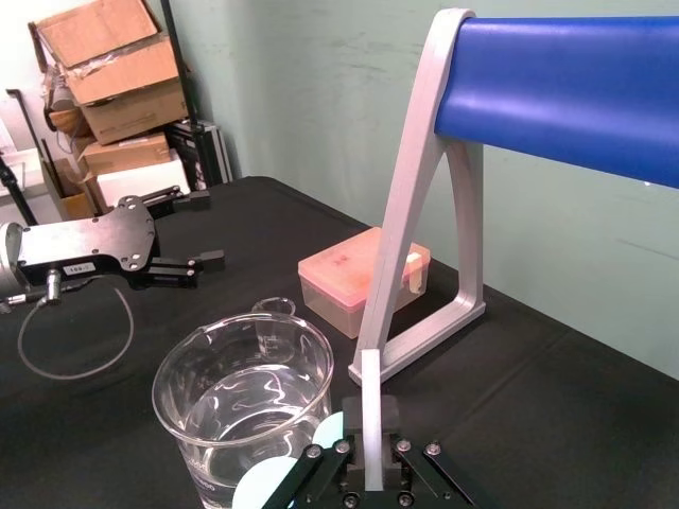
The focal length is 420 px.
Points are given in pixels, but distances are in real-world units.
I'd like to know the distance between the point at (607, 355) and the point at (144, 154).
roughly 161.4 cm
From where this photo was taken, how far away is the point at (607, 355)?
roughly 36.9 cm
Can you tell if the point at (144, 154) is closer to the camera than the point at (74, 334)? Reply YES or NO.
NO
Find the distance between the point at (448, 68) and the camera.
roughly 25.7 cm
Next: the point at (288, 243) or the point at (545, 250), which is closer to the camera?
the point at (288, 243)
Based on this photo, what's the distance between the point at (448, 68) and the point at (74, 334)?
roughly 43.7 cm
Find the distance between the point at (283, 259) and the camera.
roughly 54.0 cm
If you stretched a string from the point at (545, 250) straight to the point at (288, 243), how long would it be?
roughly 43.5 cm
